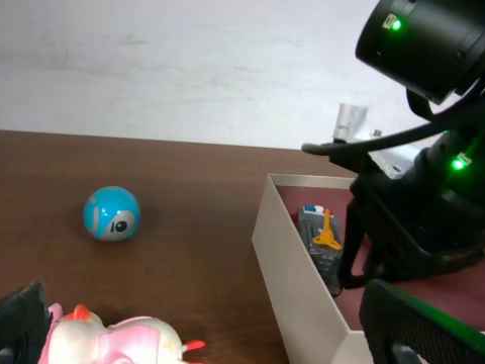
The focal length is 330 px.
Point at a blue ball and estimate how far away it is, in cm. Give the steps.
Pixel: (111, 208)
Opposite edges: (83, 213), (139, 213)
Span in the image = 139 − 83 = 56 px
Physical span ≈ 5.8 cm
Distance from the camera = focal length × physical span / span in the image = 330 × 5.8 / 56 = 34.2 cm
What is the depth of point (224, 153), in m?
0.605
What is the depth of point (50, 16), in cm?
49.4
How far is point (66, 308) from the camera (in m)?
0.282
